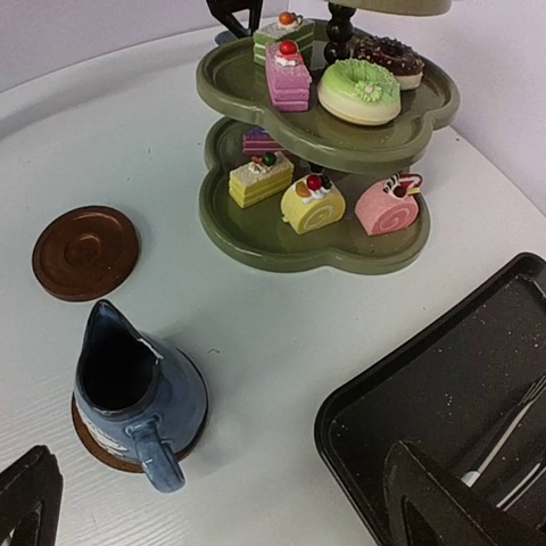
Relative to where the hand is now, is the blue cup left or right?
Left.
